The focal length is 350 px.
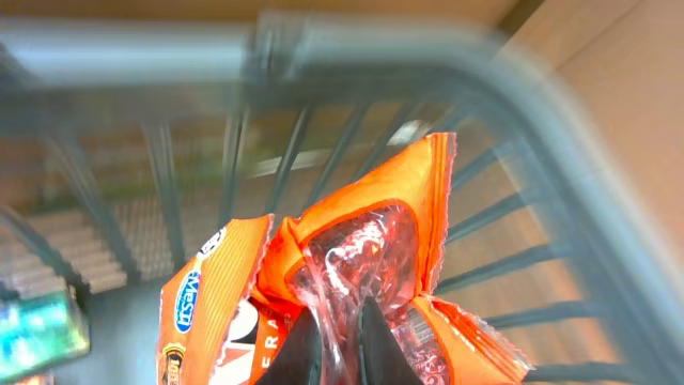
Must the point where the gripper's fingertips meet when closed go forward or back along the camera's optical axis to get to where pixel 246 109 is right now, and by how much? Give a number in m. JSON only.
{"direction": "forward", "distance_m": 0.081}

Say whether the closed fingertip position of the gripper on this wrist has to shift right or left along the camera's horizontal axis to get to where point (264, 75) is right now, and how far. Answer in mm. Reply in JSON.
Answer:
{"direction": "left", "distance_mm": 36}

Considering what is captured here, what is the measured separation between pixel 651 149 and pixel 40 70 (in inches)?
22.67

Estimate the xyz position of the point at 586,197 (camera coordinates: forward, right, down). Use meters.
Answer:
(0.185, 0.131, 0.002)

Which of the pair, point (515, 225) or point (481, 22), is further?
point (481, 22)

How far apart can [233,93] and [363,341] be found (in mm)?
135

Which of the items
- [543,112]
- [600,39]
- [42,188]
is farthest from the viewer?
[600,39]

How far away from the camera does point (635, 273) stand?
0.171 meters

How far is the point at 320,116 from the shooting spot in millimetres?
201

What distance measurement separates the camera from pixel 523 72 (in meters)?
0.211

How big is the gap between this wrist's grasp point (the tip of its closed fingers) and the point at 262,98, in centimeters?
12.0

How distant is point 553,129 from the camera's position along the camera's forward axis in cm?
19.6

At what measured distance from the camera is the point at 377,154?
26.1 centimetres

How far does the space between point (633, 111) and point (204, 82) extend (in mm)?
504

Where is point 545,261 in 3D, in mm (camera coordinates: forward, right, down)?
(209, 123, 41)

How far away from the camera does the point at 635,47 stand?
1.315 ft

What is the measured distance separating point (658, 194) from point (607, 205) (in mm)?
354

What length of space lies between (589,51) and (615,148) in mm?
129

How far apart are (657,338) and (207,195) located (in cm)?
25.6

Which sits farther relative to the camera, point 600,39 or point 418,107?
point 600,39

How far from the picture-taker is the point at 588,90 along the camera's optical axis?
1.475ft

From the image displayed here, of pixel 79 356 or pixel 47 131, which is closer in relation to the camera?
pixel 47 131

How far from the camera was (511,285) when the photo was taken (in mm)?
231

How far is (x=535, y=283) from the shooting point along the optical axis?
216 mm

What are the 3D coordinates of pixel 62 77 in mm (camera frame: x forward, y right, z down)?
(134, -110, -45)

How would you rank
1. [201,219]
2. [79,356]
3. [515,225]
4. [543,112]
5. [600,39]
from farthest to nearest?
1. [600,39]
2. [79,356]
3. [201,219]
4. [515,225]
5. [543,112]

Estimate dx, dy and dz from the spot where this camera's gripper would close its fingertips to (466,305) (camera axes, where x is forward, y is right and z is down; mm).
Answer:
(171, 96, 52)
